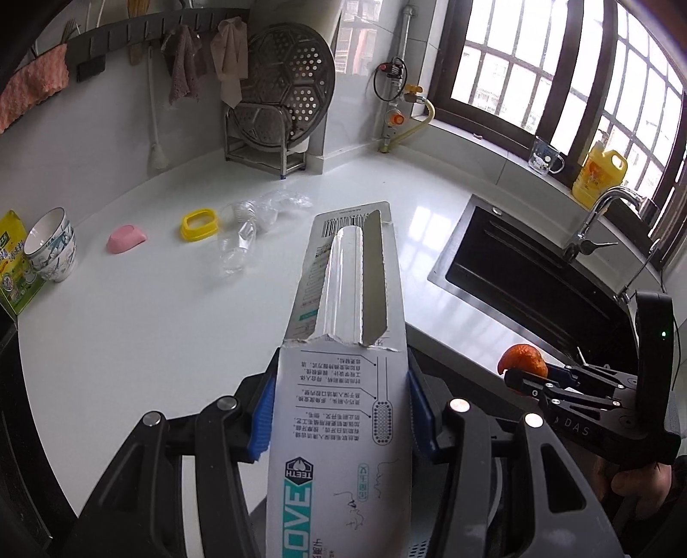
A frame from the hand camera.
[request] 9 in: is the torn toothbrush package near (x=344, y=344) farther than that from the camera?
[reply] No.
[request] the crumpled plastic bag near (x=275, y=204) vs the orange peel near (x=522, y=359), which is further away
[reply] The crumpled plastic bag.
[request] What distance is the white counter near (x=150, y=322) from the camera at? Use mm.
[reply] About 269 mm.
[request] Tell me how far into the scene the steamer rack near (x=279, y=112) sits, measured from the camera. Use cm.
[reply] About 43.2 cm.
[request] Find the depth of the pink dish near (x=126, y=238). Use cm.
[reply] About 33.6 cm.
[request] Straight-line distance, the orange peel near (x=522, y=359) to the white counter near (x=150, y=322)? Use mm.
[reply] About 409 mm.
